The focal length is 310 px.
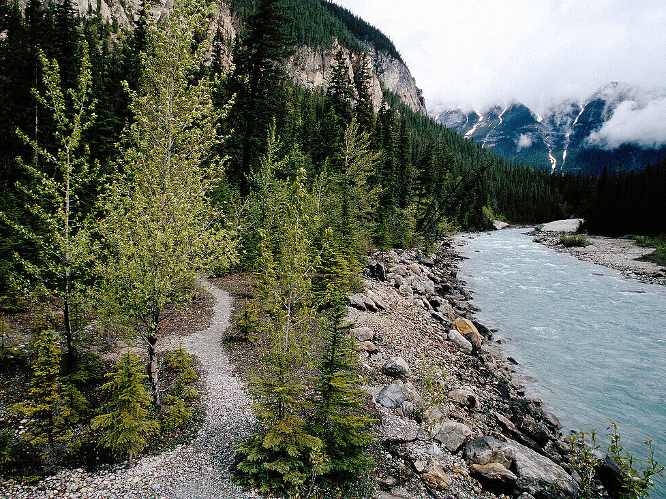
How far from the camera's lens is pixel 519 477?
7.39m

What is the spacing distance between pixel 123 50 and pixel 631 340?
6645cm

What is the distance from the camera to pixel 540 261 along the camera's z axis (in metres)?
39.7

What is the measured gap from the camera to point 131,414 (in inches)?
247

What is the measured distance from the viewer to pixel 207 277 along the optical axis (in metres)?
22.3

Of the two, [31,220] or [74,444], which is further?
[31,220]

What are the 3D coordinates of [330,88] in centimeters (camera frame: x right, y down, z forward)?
(-34, -2073, 3962)

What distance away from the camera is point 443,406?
10.3m

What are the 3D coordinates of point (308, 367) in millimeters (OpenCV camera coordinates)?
(-497, 2394, 6277)

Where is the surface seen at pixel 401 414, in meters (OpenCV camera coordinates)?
(2.09, 5.01, 9.37)

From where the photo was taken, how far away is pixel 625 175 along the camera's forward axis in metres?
71.5

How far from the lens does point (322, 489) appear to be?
6.19 m

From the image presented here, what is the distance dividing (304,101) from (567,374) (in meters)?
78.9

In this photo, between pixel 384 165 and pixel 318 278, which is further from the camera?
pixel 384 165

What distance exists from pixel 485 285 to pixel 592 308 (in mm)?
7818

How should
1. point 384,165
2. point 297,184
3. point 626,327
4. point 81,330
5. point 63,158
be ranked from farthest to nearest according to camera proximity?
point 384,165 > point 626,327 > point 81,330 > point 63,158 > point 297,184

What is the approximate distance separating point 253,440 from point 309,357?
211cm

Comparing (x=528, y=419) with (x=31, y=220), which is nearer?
(x=528, y=419)

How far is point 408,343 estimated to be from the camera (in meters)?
14.7

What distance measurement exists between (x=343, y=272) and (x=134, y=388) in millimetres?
10107

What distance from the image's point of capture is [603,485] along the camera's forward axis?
8.14m

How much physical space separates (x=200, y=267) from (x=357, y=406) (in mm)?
5173

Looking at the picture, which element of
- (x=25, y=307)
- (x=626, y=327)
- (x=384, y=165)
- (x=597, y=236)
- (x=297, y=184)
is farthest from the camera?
(x=597, y=236)
